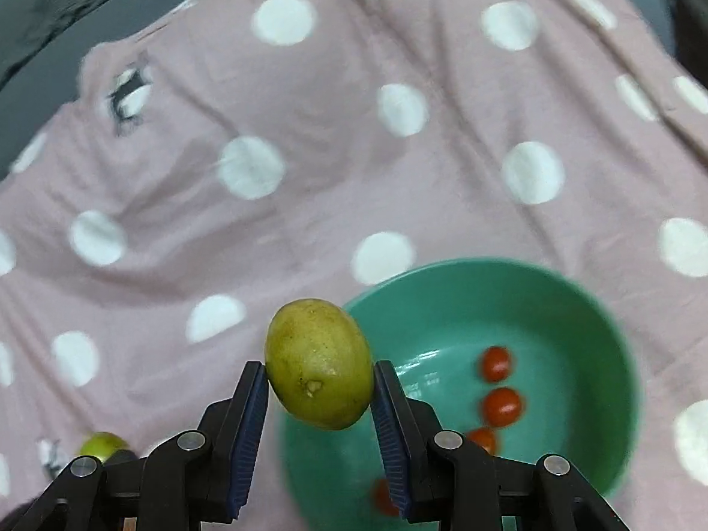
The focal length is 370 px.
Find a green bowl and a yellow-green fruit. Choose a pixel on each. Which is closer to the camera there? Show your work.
Green bowl: at (434, 318), depth: about 27.0 cm
Yellow-green fruit: at (317, 350), depth: about 10.4 cm
Depths: 10.4 < 27.0
Closer to the camera: yellow-green fruit
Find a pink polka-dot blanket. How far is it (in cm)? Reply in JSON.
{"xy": [440, 93], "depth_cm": 38.7}
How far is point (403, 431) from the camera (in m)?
0.081
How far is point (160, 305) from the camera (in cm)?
42.3
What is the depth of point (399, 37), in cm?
38.2
